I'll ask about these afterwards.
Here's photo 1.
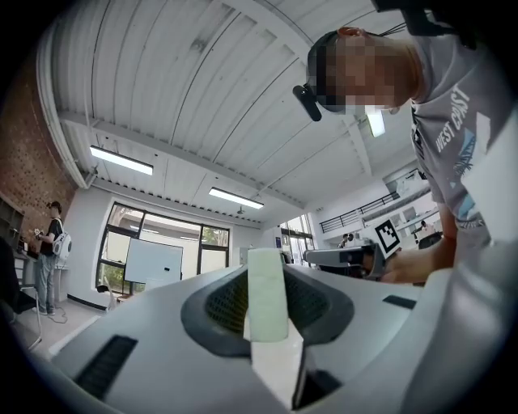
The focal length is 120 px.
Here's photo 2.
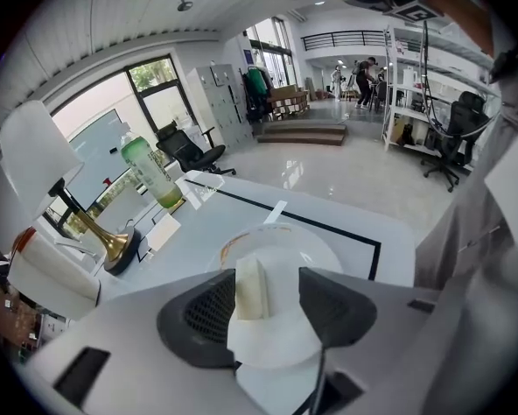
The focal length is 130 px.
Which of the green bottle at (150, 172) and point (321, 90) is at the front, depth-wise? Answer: Looks like the green bottle at (150, 172).
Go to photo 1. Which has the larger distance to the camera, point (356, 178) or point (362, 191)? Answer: My answer is point (362, 191).
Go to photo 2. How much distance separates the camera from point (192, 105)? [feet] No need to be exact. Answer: Estimated at 8 feet.
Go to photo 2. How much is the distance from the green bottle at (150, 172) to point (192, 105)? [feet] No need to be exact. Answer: Roughly 11 feet in a straight line.
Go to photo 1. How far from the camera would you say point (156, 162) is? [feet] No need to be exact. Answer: It's 6 feet away.
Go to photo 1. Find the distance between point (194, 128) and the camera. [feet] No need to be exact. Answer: Somewhere near 5 feet.
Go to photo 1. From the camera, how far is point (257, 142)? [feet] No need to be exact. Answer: Estimated at 6 feet.
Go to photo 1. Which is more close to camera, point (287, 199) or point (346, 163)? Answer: Point (346, 163) is nearer the lens.
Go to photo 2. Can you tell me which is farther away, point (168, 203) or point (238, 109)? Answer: Point (238, 109), it's more distant.
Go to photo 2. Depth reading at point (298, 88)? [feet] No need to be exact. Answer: It's 8 feet away.
